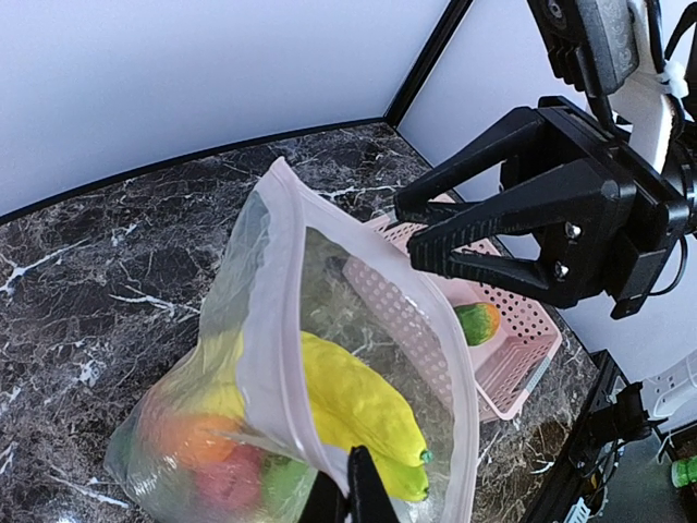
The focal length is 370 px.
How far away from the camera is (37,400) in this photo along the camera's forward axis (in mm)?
277

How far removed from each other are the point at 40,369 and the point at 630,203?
47.9 centimetres

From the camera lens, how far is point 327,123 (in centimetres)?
73.7

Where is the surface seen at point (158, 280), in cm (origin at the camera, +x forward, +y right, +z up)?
(40.6, -21.3, -2.1)

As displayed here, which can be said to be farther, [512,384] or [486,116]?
[486,116]

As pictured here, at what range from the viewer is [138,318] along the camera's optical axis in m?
0.37

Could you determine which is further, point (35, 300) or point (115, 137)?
point (115, 137)

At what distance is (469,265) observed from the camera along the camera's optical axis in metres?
0.14

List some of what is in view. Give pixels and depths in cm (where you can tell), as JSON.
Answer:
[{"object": "zipper strip", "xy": [261, 327]}, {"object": "yellow banana", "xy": [359, 403], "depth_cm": 17.1}]

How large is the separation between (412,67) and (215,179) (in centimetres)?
51.3

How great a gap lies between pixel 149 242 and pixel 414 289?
0.39m

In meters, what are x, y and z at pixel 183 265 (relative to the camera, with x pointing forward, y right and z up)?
(0.430, -0.190, -0.003)

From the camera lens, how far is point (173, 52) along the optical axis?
0.39m

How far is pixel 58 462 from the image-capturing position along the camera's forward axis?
0.834 ft

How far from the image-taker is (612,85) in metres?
0.10

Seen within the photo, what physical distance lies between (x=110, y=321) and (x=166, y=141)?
0.950ft

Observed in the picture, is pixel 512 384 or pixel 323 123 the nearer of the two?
pixel 512 384

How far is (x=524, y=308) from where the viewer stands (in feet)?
1.72
